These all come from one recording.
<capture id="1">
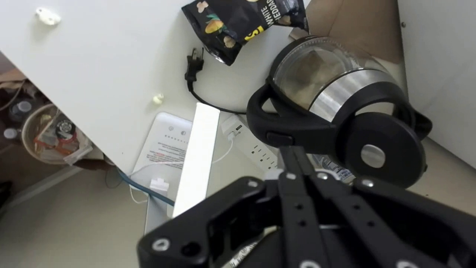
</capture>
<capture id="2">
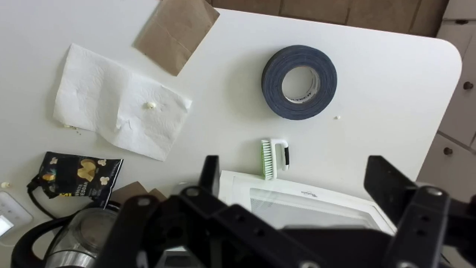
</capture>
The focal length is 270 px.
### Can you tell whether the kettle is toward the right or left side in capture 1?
right

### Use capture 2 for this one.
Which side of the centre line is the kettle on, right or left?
left

